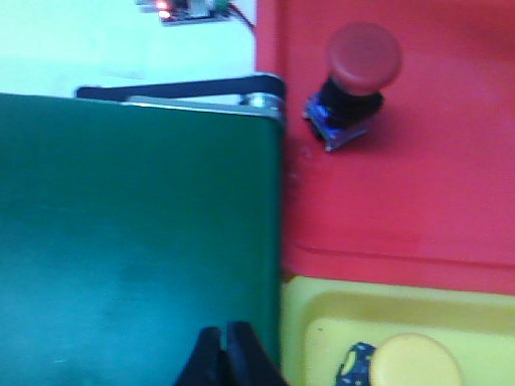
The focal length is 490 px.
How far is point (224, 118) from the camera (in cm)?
25.1
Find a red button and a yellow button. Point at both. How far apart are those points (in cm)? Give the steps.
Red button: pixel (363, 52), depth ≈ 25.7 cm
Yellow button: pixel (415, 374), depth ≈ 20.6 cm
Gap across the image ≈ 15.1 cm
Depth gap = 25.7 − 20.6 = 5.1 cm
Total distance = √(gap across the image² + depth gap²) = √(15.1² + 5.1²) = 15.9 cm
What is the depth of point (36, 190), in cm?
23.4
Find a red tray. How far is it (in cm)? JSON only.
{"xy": [433, 200], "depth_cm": 31.5}
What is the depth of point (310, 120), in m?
0.321
